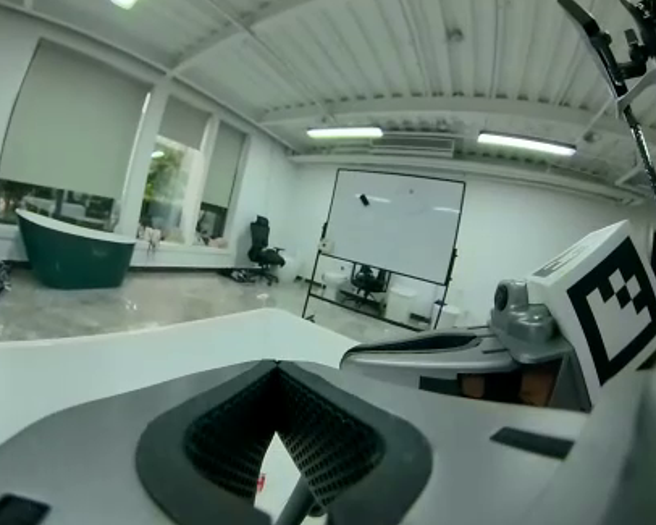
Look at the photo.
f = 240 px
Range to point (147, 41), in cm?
166.3 cm

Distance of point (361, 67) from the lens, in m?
2.255 m

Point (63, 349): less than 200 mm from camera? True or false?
false

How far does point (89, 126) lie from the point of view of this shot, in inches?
67.3 in

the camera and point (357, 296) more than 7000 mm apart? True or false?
false

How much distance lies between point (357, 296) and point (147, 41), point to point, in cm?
476.7 cm

